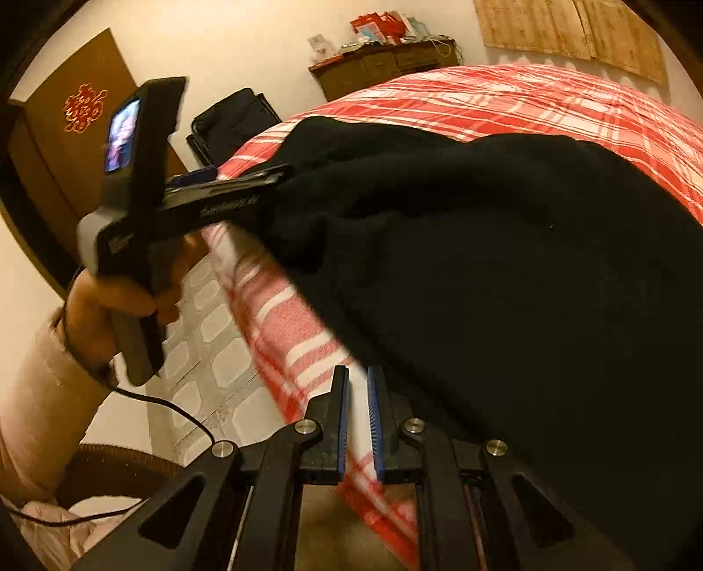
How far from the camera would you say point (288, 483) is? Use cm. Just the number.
5.3
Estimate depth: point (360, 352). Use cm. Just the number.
11.0
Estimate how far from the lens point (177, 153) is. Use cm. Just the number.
137.8
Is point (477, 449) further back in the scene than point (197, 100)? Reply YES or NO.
NO
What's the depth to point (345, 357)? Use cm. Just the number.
11.1
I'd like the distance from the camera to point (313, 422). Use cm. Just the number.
7.6
